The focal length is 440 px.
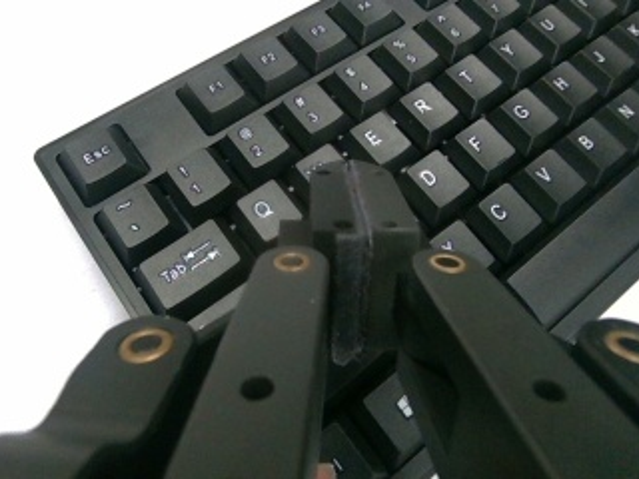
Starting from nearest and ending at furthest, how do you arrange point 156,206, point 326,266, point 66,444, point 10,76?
1. point 66,444
2. point 326,266
3. point 156,206
4. point 10,76

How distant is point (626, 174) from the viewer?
0.126 metres

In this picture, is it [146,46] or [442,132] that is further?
[146,46]

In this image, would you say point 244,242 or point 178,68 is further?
point 178,68

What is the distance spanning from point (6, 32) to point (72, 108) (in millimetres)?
43

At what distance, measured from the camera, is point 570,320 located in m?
0.112

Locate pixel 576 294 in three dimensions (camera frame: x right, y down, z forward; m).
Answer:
(0.066, 0.014, 0.111)

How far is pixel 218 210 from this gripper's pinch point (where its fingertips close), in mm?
31

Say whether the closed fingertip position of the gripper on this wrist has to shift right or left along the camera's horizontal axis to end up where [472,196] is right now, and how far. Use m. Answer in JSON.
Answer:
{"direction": "right", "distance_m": 0.039}

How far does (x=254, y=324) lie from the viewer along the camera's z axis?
0.064 meters

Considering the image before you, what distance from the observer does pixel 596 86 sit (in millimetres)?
135

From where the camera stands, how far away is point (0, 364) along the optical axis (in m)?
0.112

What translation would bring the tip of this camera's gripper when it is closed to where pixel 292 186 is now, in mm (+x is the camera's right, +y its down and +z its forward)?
(-11, -10, 11)

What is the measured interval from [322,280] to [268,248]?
38 mm

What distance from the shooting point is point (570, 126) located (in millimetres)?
132

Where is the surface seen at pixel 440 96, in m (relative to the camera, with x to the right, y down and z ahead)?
(0.035, -0.042, 0.127)

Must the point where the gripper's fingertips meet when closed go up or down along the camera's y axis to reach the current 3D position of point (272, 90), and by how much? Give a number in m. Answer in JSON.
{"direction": "up", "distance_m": 0.039}

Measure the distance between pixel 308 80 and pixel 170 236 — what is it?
0.061 metres

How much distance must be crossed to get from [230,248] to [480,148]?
0.074 meters

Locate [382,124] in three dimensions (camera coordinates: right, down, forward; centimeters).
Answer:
(1.8, -3.2, 12.2)

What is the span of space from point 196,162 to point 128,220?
0.023 meters

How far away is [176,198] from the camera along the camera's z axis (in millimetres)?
114

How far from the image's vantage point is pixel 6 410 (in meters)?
0.108

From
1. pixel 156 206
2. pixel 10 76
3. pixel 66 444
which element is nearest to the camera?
pixel 66 444

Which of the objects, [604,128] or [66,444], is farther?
[604,128]

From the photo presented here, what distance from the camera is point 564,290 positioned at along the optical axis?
111mm

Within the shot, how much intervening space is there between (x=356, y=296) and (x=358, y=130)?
5.5cm
